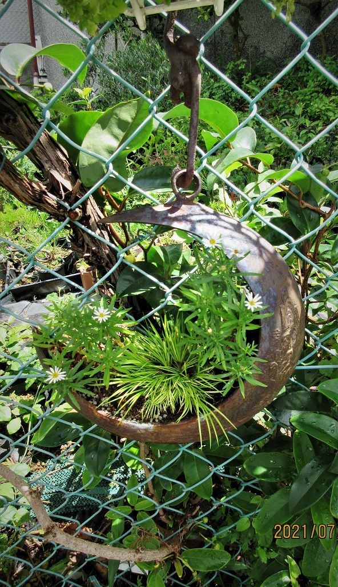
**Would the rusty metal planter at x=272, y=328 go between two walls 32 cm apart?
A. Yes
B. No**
A. Yes

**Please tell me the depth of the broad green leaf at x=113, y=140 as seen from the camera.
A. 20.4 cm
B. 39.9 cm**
B. 39.9 cm

